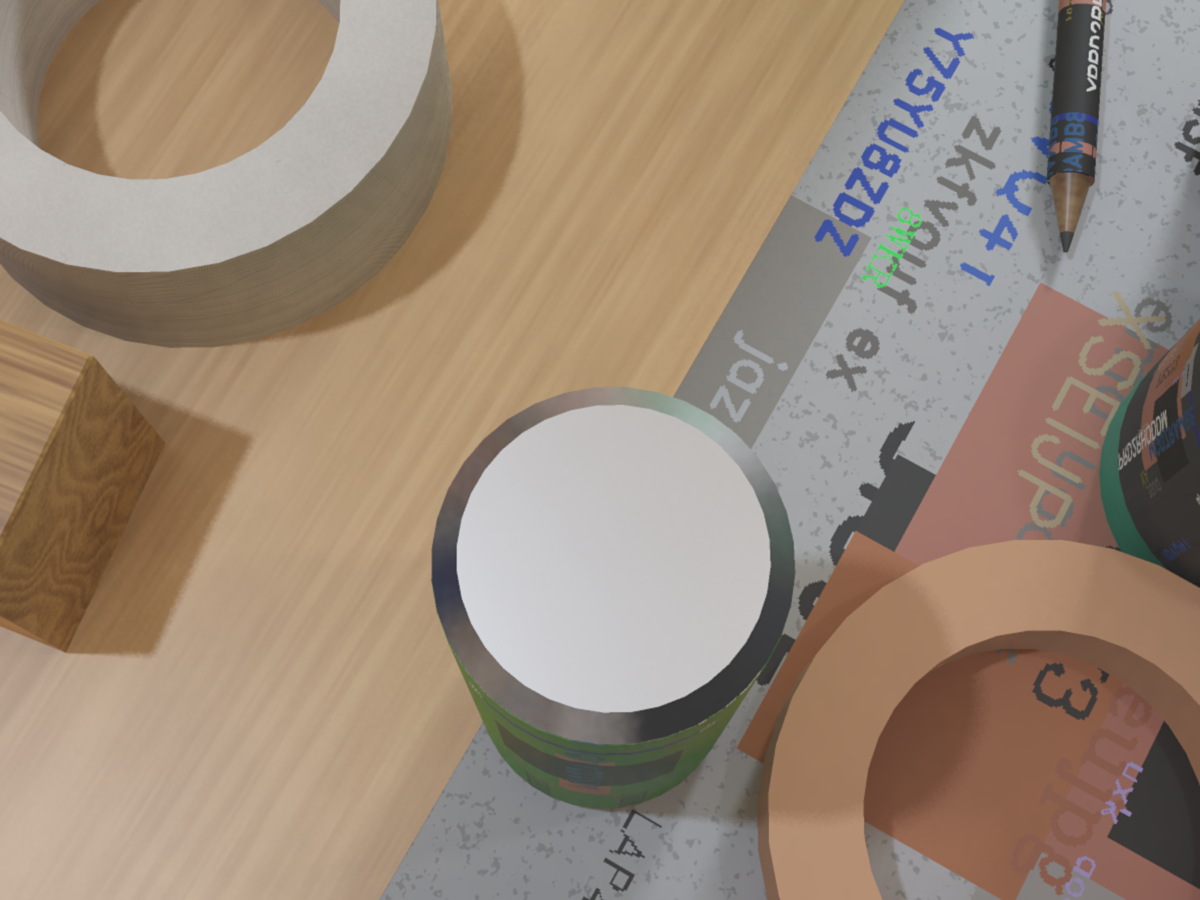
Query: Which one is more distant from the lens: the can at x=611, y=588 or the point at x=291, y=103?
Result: the point at x=291, y=103
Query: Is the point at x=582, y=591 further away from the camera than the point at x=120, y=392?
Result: no
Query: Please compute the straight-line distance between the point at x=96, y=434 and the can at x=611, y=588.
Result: 143 millimeters
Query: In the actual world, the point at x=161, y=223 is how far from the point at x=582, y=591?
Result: 151 millimeters
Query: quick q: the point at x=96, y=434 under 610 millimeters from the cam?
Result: yes
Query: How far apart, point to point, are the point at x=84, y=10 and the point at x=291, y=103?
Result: 54 millimeters
